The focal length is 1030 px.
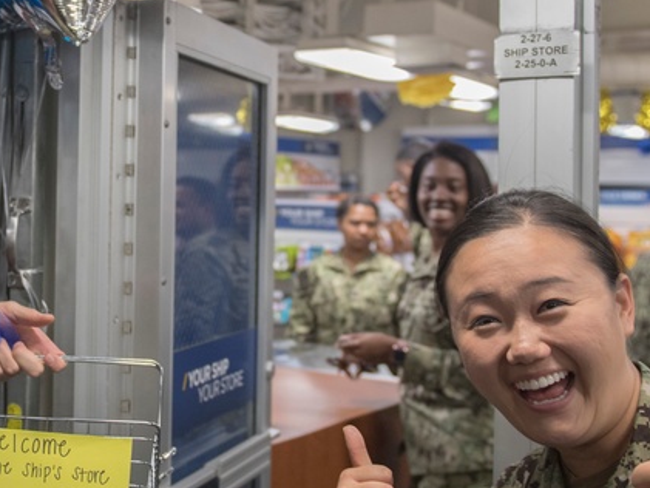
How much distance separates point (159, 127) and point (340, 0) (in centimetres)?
507

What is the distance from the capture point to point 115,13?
7.67 ft

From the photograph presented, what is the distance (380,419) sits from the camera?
4.17 m

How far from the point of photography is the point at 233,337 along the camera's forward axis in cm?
287

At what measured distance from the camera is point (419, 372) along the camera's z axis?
13.2ft

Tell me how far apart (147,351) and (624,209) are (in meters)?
11.1

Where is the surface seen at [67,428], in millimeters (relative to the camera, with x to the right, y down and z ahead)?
(-587, 422, 2301)

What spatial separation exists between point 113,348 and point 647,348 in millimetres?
3810

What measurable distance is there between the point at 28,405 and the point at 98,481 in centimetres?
95

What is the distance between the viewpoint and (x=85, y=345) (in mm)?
2281

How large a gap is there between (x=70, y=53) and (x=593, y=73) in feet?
3.61

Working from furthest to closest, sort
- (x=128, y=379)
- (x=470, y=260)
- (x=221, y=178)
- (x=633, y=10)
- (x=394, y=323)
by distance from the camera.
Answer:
(x=633, y=10), (x=394, y=323), (x=221, y=178), (x=128, y=379), (x=470, y=260)

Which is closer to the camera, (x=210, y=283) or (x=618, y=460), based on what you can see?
(x=618, y=460)

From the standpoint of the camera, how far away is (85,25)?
2.02 m

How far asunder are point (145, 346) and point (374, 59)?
387 cm

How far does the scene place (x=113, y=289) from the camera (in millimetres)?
2341

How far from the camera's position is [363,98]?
13318mm

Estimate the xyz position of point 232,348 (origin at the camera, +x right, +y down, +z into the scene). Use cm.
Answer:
(-26, 29, 286)

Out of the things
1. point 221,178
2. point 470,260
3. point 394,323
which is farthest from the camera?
point 394,323

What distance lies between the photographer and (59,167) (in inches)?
90.7

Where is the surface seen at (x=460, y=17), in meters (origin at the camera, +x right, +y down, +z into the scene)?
(0.92, -1.57, 7.45)

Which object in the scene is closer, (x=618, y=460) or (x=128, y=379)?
(x=618, y=460)

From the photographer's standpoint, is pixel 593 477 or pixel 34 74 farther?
pixel 34 74
